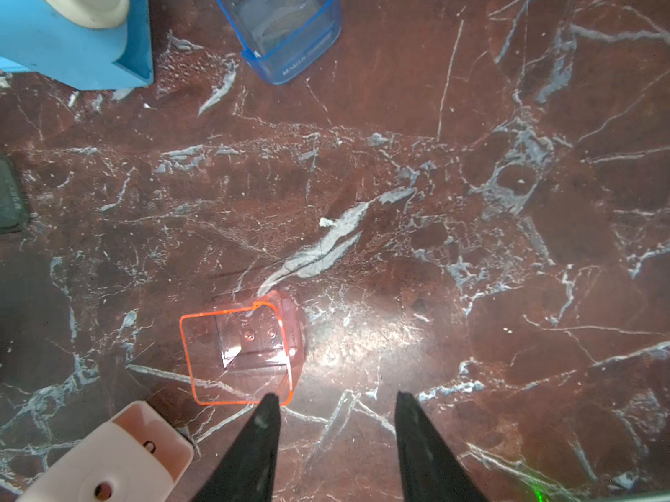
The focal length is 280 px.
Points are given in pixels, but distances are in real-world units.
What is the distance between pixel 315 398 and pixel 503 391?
11.9cm

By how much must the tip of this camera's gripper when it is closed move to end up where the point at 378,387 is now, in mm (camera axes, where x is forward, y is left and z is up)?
(88, -27, -33)

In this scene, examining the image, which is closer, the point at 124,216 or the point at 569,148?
the point at 569,148

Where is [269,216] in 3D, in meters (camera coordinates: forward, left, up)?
(0.178, 0.041, 0.020)

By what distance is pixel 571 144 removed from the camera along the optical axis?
155 millimetres

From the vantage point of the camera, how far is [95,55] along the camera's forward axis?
13.8cm

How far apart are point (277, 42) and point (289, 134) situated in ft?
0.161

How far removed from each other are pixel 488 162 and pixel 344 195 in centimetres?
8.4

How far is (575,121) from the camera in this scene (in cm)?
15.3

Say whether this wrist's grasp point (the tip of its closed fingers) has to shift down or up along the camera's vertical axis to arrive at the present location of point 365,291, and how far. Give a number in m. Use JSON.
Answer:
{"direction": "up", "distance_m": 0.026}

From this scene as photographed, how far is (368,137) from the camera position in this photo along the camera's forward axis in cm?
16.6

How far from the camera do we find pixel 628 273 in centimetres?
16.0

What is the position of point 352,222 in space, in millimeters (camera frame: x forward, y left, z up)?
(173, -11, 16)

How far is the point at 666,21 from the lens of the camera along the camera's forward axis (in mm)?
144

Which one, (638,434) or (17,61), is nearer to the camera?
(17,61)

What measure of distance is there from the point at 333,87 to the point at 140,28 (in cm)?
11.9

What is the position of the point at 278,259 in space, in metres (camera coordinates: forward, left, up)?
(0.181, 0.036, -0.005)

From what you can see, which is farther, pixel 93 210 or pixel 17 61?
pixel 93 210

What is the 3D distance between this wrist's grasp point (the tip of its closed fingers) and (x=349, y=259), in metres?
0.092

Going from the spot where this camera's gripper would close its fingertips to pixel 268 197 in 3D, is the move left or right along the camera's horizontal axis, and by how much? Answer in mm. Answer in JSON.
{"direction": "left", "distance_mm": 43}

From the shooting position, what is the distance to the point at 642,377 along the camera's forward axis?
16.6 centimetres

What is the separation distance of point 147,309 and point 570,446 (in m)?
0.286

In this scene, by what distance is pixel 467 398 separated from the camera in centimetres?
17.8

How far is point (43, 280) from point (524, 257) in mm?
319

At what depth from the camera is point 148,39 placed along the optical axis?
6.67 inches
